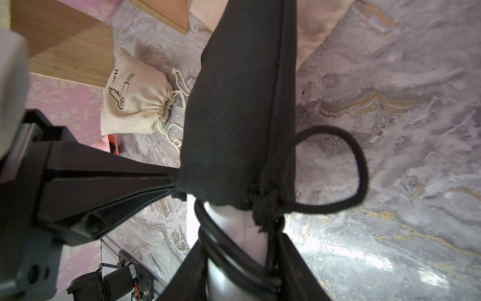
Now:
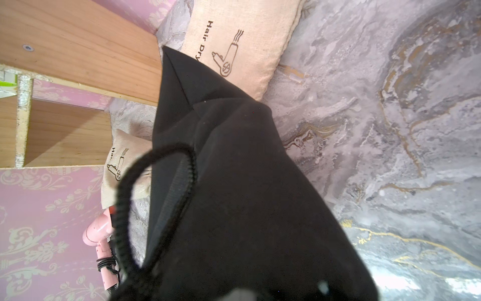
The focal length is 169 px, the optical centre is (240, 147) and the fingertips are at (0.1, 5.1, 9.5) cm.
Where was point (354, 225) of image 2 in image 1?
[395, 220]
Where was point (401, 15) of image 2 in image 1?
out of view
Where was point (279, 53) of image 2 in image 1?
out of view
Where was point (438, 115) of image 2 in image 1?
out of view
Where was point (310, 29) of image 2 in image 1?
out of view
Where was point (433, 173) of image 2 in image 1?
out of view
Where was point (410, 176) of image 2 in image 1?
out of view
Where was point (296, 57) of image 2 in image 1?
out of view
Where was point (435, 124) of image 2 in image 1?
out of view
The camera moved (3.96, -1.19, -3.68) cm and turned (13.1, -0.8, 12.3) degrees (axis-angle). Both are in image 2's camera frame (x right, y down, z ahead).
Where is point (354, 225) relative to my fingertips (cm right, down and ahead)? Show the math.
Same point in image 1: (395, 220)
Lens distortion: small
Without the rotation = (395, 220) rotated by (-13.1, 0.8, -12.3) degrees = (435, 231)
Disparity in x = 435 - 354 = 81 px
Pixels from centre = 435 - 240 = 195 px
Depth = (focal length * move right - pixels from centre * move ahead) / disparity = (169 * 3.96 - 195 * (-3.68)) / 81 = (669.24 - (-717.6)) / 81 = 1386.84 / 81 = 17.1 cm
Right of the camera ~ 11.5 cm
Down from the camera ~ 7.4 cm
From the fingertips = (right, down, depth) - fingertips = (11.5, 7.4, 17.1) - (0.1, 5.1, 9.5) = (11.4, 2.3, 7.6) cm
Is that point where the fingertips would close? no
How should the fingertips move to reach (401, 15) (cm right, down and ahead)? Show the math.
Same point in image 1: out of view, so can't triangulate
Estimated depth ~ 15.7 cm
Right of the camera ~ 15.1 cm
Down from the camera ~ -11.5 cm
From the fingertips = (right, down, depth) - fingertips = (15.1, -11.5, 15.7) - (0.1, 5.1, 9.5) = (15.0, -16.6, 6.2) cm
Is that point where the fingertips would close? no
